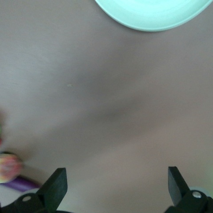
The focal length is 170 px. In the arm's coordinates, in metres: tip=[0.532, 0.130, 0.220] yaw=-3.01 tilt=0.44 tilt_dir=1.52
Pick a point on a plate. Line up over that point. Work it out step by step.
Plate: at (154, 13)
Going straight down, the gripper lands at: (131, 80)
Offset right in the image ≈ 0.039 m
Offset up in the image ≈ 0.122 m
Image right, in the arm's axes = (cos(yaw), sin(yaw)) = (cos(-3.01), sin(-3.01)) = (-0.991, -0.131)
Image up, in the arm's axes = (-sin(yaw), cos(yaw)) = (0.131, -0.991)
Move = offset right * image right + offset up * image up = 0.039 * (-0.991, -0.131) + 0.122 * (0.131, -0.991) = (-0.023, -0.126) m
Goal = tip + move = (0.532, 0.130) + (-0.023, -0.126) = (0.509, 0.004) m
Length of the move = sqrt((-0.023)^2 + (-0.126)^2) = 0.128 m
Lined up to begin with (within 0.02 m)? 0.128 >= 0.02, so no
